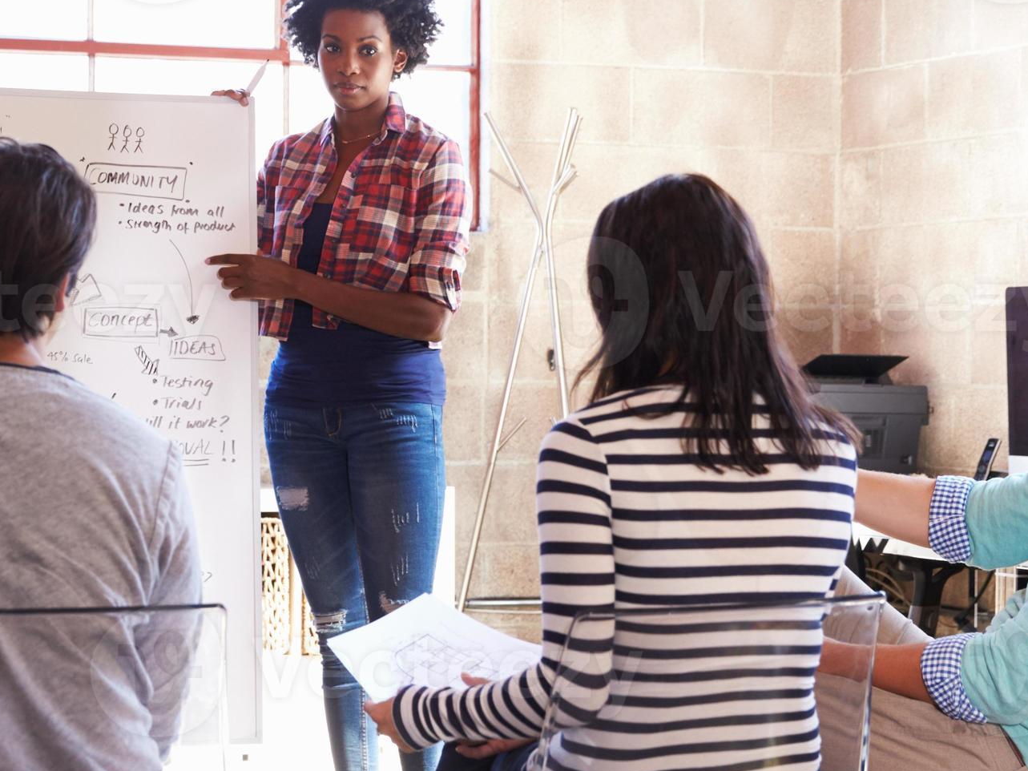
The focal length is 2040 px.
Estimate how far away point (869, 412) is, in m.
4.87
